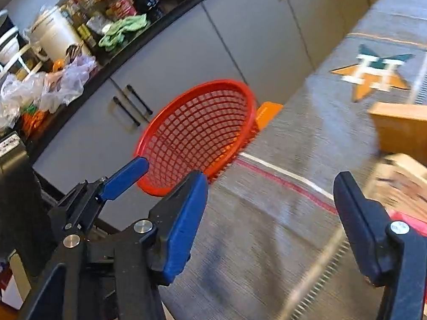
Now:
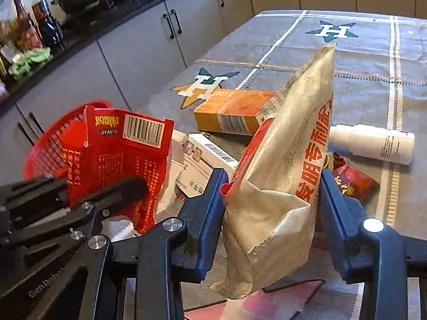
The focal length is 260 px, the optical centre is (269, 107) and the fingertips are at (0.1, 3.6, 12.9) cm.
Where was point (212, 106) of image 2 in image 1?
[409, 107]
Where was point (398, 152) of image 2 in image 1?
out of view
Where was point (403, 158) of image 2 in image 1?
out of view
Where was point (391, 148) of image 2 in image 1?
out of view
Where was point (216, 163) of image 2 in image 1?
out of view
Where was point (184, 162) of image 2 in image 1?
[389, 197]
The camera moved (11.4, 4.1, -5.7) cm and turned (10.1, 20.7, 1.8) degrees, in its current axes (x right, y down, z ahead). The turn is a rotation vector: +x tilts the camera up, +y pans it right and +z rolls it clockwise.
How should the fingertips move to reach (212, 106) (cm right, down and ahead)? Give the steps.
Match in image 1: (409, 107)
Lens distortion: too large to triangulate
Estimated depth ≈ 29.1 cm
Right of the camera = (x - centre x) × depth / focal length = (212 - 269) × 29.1 / 260 = -6.4 cm
Down from the camera = (y - centre y) × depth / focal length = (106 - 107) × 29.1 / 260 = -0.1 cm
Offset = (right, down, depth) - fingertips = (-6.4, -0.1, 29.1) - (0.1, 3.6, 12.9) = (-6.5, -3.7, 16.2) cm
Would the fingertips close on that exact spot? no
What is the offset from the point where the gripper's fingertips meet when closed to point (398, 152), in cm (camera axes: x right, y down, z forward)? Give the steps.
Match in image 1: out of view, so can't triangulate
Estimated depth ≈ 20.7 cm
Right of the camera ≈ 11.4 cm
Down from the camera ≈ 4.0 cm
Offset = (right, down, depth) - fingertips = (11.4, 4.0, 20.7) - (0.1, 3.6, 12.9) = (11.3, 0.4, 7.8) cm
Would the fingertips close on that exact spot? no
